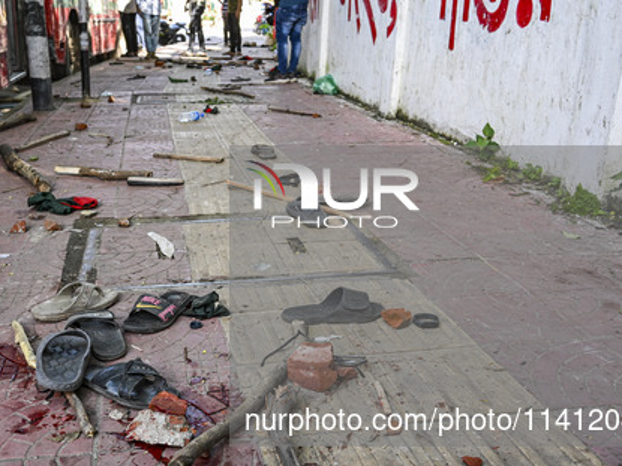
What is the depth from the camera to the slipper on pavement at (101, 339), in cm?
345.5
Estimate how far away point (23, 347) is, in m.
3.331
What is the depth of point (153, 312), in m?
3.596
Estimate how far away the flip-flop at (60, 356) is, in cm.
314.3
